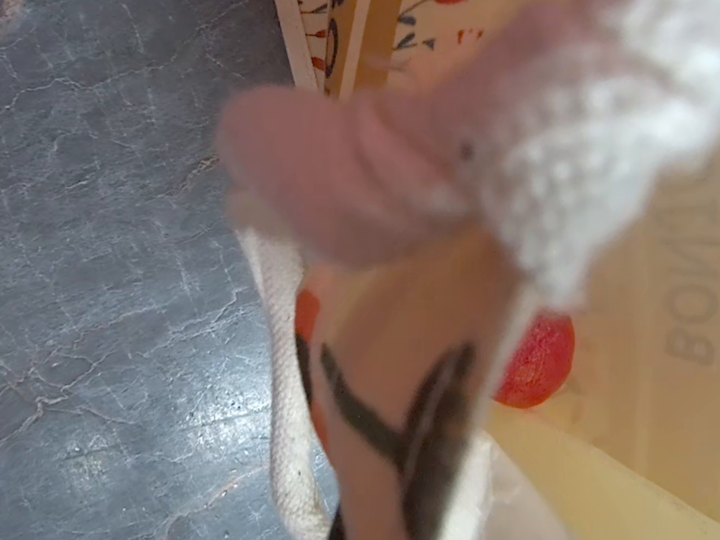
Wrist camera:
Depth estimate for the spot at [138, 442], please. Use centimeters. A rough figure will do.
31 centimeters
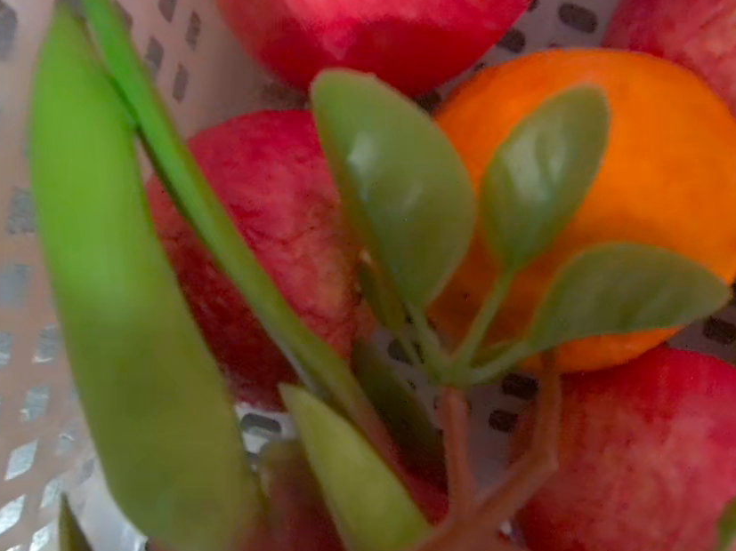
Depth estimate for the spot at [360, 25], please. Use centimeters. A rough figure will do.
10 centimeters
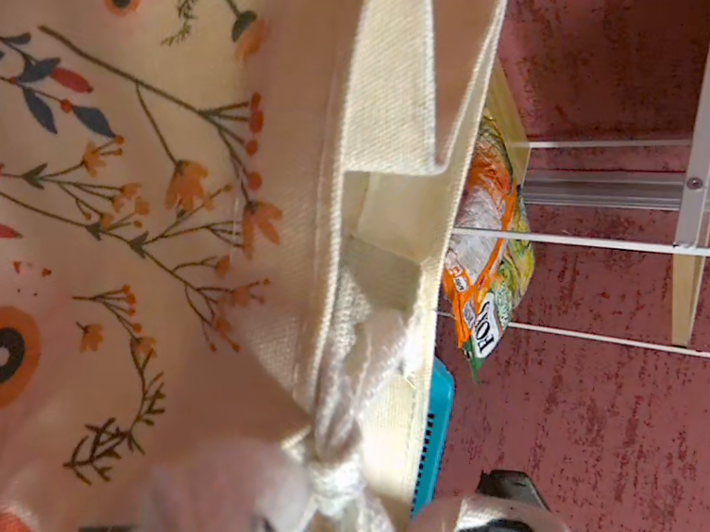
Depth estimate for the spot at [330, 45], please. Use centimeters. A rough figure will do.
14 centimeters
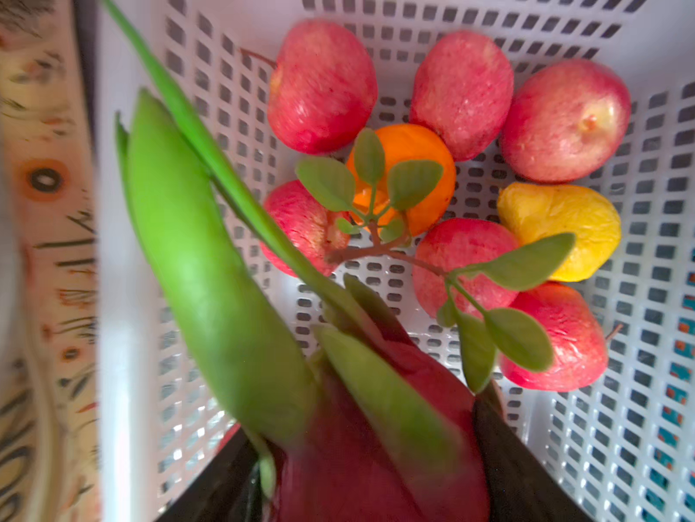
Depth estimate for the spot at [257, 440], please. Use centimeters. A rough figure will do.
7 centimeters
